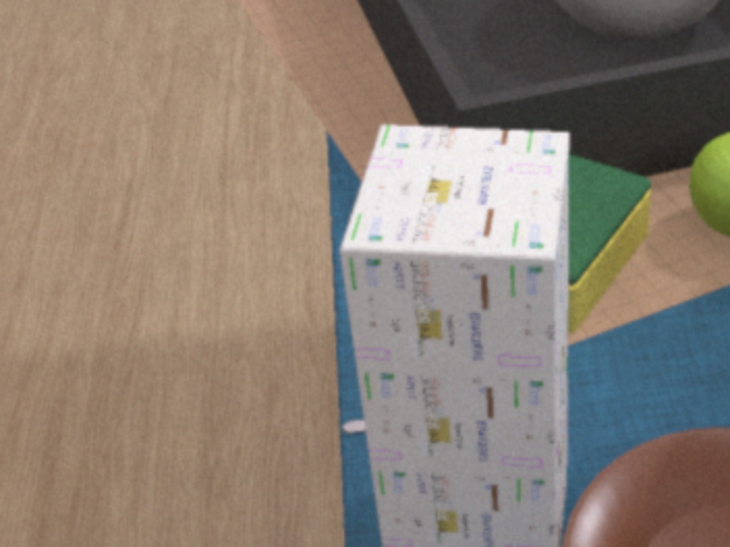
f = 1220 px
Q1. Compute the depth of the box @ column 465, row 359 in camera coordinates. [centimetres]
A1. 42.3 centimetres

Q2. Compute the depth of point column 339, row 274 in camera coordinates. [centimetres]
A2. 69.0 centimetres

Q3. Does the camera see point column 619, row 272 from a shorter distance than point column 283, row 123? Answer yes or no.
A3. yes

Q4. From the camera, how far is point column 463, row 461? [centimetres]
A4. 45.9 centimetres

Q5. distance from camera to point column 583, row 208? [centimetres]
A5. 64.9 centimetres

